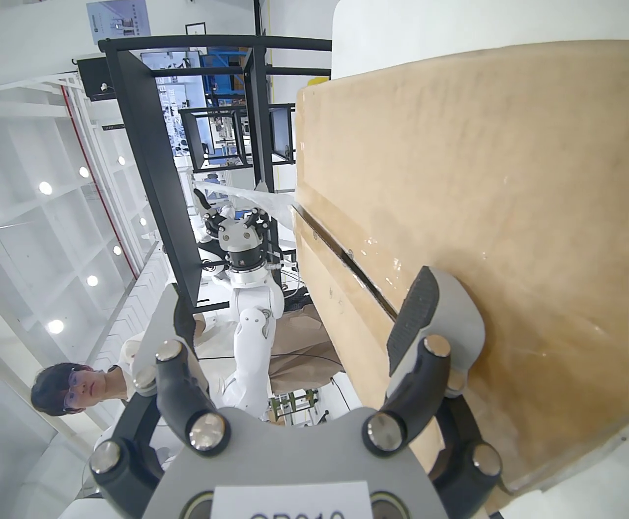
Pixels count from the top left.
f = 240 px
estimated depth of the point at <303, 381>	0.854 metres.
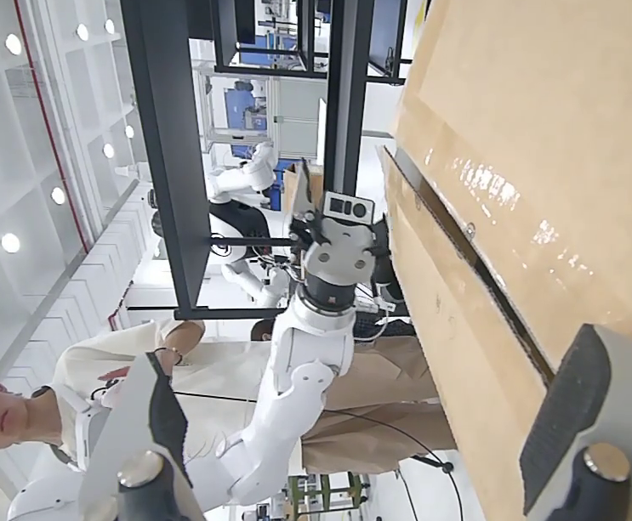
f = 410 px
estimated depth of the point at <622, 31>	0.105 metres.
